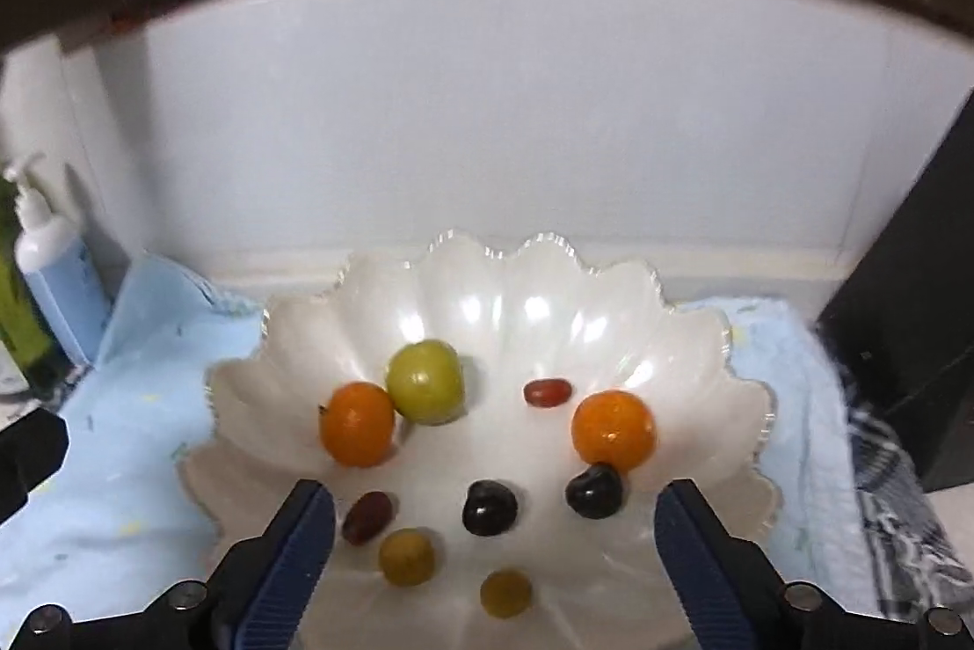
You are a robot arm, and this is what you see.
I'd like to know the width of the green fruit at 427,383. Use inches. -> Around 1.7 inches, I'd say.
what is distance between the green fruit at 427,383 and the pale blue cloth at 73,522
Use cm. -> Approximately 25.2 centimeters.
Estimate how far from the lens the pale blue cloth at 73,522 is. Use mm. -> About 253 millimeters from the camera.
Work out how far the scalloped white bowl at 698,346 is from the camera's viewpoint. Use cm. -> Depth: 28.7 centimeters.
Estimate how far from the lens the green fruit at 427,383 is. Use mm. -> The green fruit at 427,383 sits about 287 millimeters away.
